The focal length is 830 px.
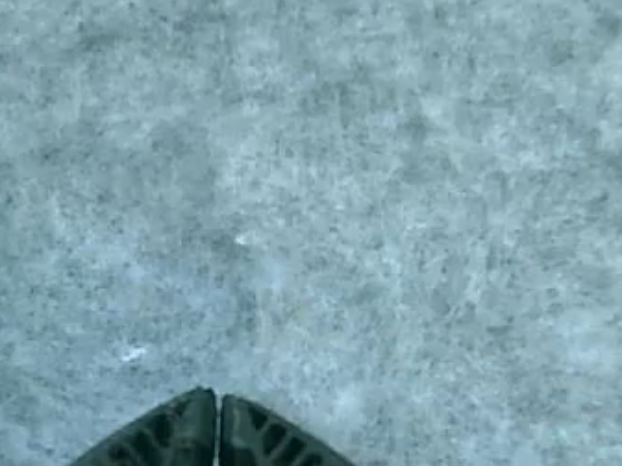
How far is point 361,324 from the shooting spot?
15.1cm

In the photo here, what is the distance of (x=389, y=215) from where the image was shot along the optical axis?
158mm

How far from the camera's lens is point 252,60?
0.169 m

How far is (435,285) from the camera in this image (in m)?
0.153

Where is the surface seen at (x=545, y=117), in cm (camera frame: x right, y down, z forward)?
(4.5, -2.2, 16.3)

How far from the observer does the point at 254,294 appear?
0.503ft

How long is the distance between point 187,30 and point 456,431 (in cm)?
9.5

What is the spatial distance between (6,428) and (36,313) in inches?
0.84

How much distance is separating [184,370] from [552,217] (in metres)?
0.074

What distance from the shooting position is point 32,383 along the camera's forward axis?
0.489 feet

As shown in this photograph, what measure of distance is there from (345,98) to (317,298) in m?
0.041

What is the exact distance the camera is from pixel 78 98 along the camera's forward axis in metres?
0.167

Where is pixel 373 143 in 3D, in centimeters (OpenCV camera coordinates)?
(1.2, -1.7, 16.2)

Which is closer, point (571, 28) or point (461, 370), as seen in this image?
point (461, 370)

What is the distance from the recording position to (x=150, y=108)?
0.544 feet

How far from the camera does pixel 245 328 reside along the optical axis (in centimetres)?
15.1

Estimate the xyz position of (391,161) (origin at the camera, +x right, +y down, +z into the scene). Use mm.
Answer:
(15, -14, 161)

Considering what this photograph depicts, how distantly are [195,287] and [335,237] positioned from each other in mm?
28

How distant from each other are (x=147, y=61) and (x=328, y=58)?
3.7cm

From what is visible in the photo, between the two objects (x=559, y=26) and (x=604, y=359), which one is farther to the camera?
(x=559, y=26)
